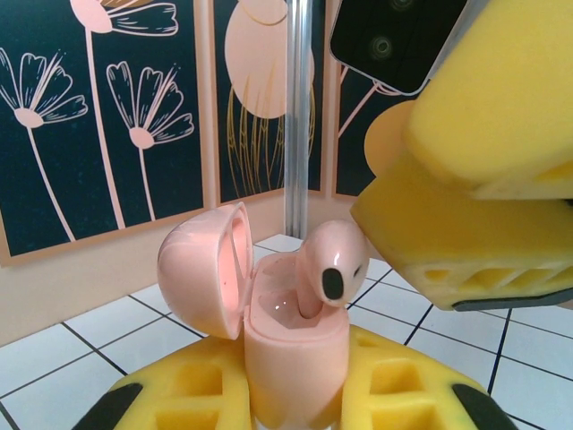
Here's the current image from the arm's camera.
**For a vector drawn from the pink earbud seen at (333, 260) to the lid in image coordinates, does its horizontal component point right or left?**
left

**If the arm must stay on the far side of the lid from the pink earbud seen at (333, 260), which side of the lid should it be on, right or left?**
left

